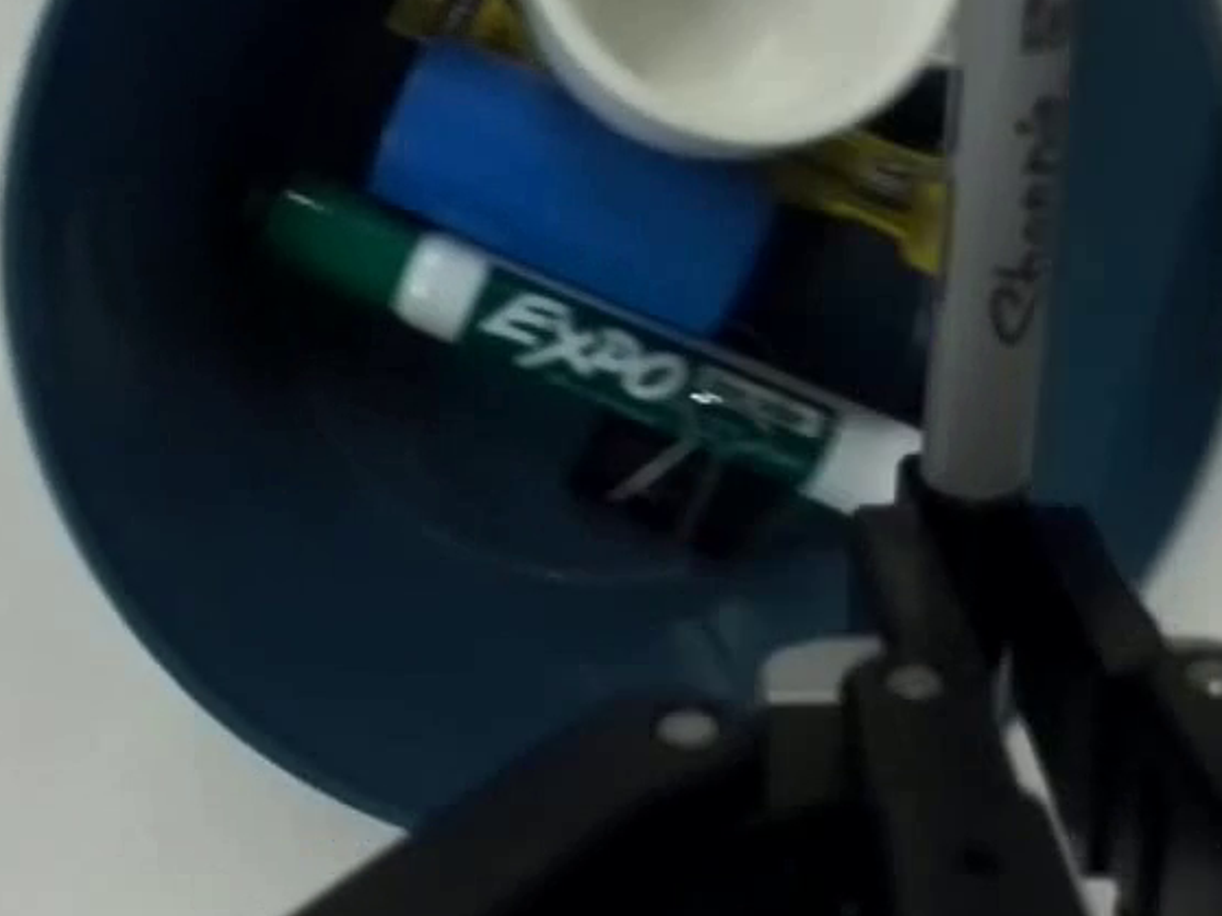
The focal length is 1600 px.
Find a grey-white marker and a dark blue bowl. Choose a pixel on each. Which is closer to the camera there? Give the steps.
Grey-white marker: pixel (1019, 110), depth ≈ 14.9 cm
Dark blue bowl: pixel (359, 569), depth ≈ 25.4 cm
Comparison: 14.9 < 25.4
Answer: grey-white marker
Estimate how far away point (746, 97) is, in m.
0.221
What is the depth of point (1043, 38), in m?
0.147
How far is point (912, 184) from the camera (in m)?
0.271
